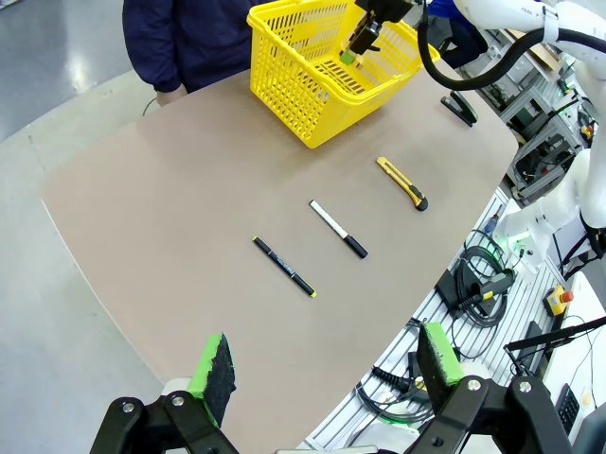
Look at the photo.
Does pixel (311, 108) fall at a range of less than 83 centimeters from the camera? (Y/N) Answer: Y
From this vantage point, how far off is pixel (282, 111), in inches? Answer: around 24.4 inches
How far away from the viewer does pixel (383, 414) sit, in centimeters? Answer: around 61.5 centimeters
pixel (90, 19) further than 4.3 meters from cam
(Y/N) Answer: N
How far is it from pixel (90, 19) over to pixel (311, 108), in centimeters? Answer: around 231.8 centimeters
